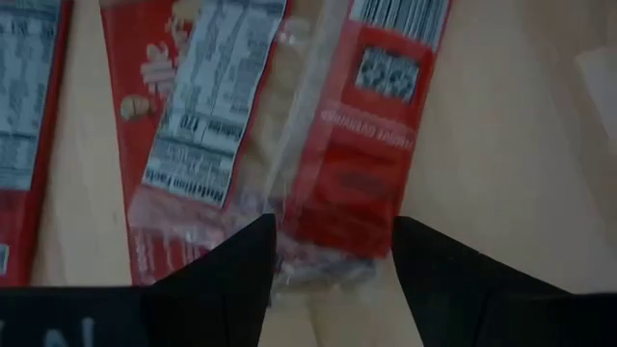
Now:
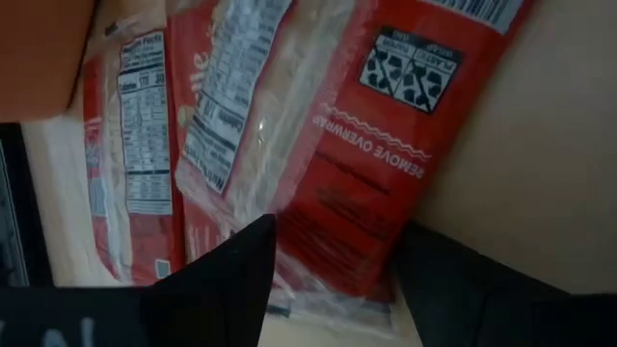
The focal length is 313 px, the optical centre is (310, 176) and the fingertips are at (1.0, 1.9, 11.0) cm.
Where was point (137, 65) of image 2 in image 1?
[11, 4]
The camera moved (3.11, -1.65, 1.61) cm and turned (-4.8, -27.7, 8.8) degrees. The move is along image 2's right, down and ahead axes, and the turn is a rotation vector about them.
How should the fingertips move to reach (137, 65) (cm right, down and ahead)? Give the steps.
Same point in image 1: (11, 4)
Lens distortion: small
Without the rotation = (11, 4) rotated by (4.8, 27.7, -8.8) degrees = (197, 47)
Shift in x = 197 − 137 = 60 px
Pixels from centre = 197 − 310 = -113 px
Depth = (focal length × move right − pixels from centre × move ahead) / shift = (313 × 3.11 − (-113) × 1.61) / 60 = (973.43 − (-181.93)) / 60 = 1155.36 / 60 = 19.3 cm
Right of the camera ≈ -10.8 cm
Down from the camera ≈ -7.0 cm
From the fingertips = (right, down, depth) − fingertips = (-10.8, -7.0, 19.3) − (1.0, 1.9, 11.0) = (-11.8, -8.9, 8.3) cm
Between the fingers? no
